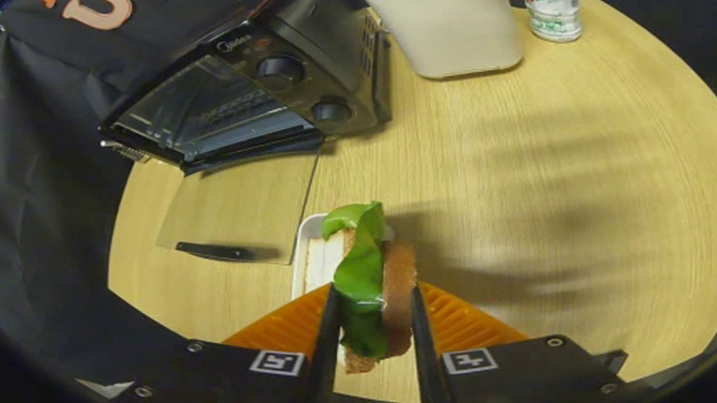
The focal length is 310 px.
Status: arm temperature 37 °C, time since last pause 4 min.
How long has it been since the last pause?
4 min
Can you tell if the black toaster oven near <255, 82> is closer to the camera than the surface at <520, 25>?
Yes
What depth does the camera see the round wooden table near <564, 208> at, in centimeters?
21.4 cm
Is it the sandwich near <377, 283> or the point near <444, 11> that's closer to the camera?
The sandwich
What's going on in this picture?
A gripper with orange fingers holds bread and green leaves above a light wooden table, with a black toaster oven nearby.
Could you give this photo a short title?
Gripper Holding a Sandwich
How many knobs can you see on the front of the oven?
Two
